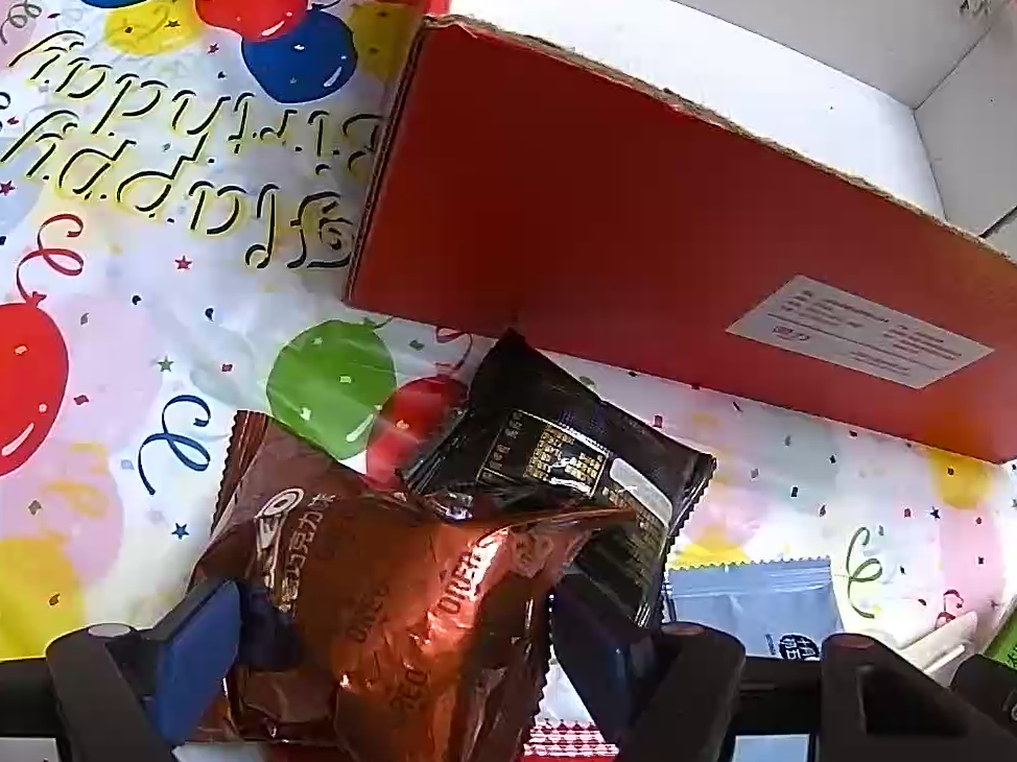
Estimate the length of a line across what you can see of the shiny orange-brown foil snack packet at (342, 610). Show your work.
True span ≈ 7.0 cm
Opposite edges: (198, 568), (544, 669)
Apparent span = sqrt((544 - 198)^2 + (669 - 568)^2) = 360 px
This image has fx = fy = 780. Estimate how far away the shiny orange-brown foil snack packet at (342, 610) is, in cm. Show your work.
Depth = focal length * true span / apparent span = 780 * 7.0 / 360 = 15.2 cm
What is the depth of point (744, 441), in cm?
23.3
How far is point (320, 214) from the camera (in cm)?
23.4
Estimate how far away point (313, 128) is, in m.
0.25
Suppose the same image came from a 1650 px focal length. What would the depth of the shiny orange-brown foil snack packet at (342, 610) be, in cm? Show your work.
Depth = focal length * true span / apparent span = 1650 * 7.0 / 360 = 32.1 cm
